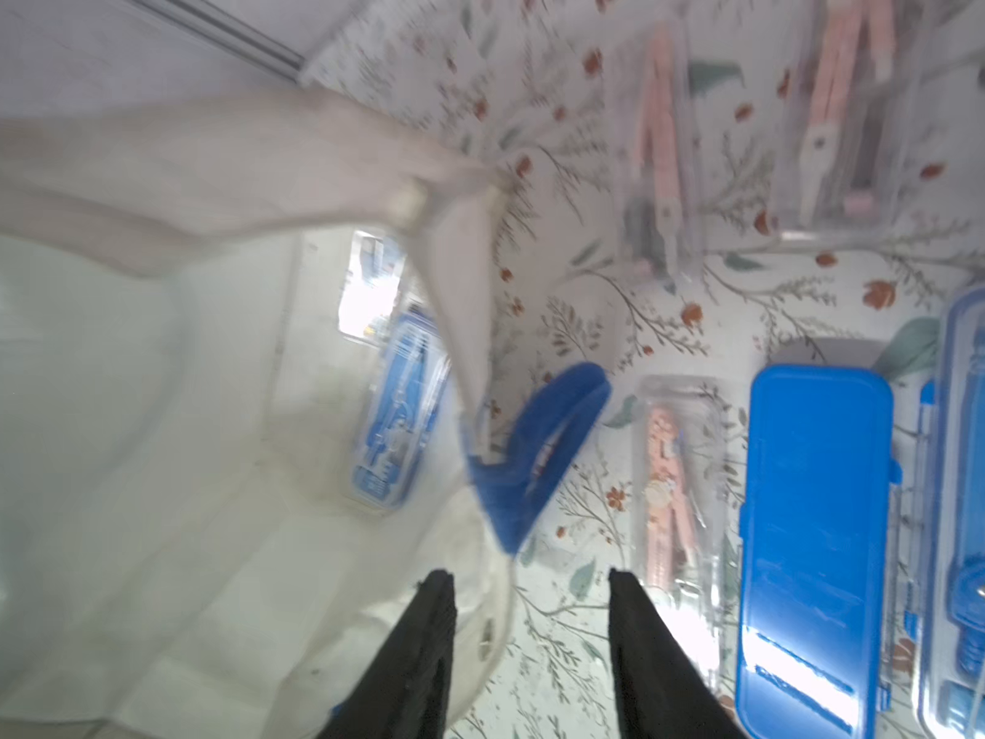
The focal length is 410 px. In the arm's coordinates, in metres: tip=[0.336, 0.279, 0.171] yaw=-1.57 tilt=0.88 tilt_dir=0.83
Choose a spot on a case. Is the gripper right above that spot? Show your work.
Case: pixel (677, 506)
Going straight down, the gripper lands at: (736, 493)
Gap right in the image ≈ -0.030 m
Gap up in the image ≈ -0.011 m
Image right, in the arm's axes = (cos(yaw), sin(yaw)) = (cos(-1.57), sin(-1.57)) = (0.001, -1.000)
Image up, in the arm's axes = (-sin(yaw), cos(yaw)) = (1.000, 0.001)
Move = gap right × image right + gap up × image up = -0.030 × (0.001, -1.000) + (-0.011) × (1.000, 0.001) = (-0.011, 0.030) m
New position = tip + move = (0.336, 0.279) + (-0.011, 0.030) = (0.325, 0.309) m
Length of the move = √((-0.011)² + 0.030²) = 0.032 m
Lined up (within 0.02 m)? 0.032 ≥ 0.02, so no
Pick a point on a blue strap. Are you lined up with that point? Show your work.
Blue strap: pixel (582, 391)
Going straight down, the gripper lands at: (736, 493)
Gap right in the image ≈ -0.079 m
Gap up in the image ≈ 0.049 m
Image right, in the arm's axes = (cos(yaw), sin(yaw)) = (cos(-1.57), sin(-1.57)) = (0.001, -1.000)
Image up, in the arm's axes = (-sin(yaw), cos(yaw)) = (1.000, 0.001)
Move = gap right × image right + gap up × image up = -0.079 × (0.001, -1.000) + 0.049 × (1.000, 0.001) = (0.049, 0.079) m
New position = tip + move = (0.336, 0.279) + (0.049, 0.079) = (0.385, 0.358) m
Length of the move = √(0.049² + 0.079²) = 0.093 m
Lined up (within 0.02 m)? 0.093 ≥ 0.02, so no
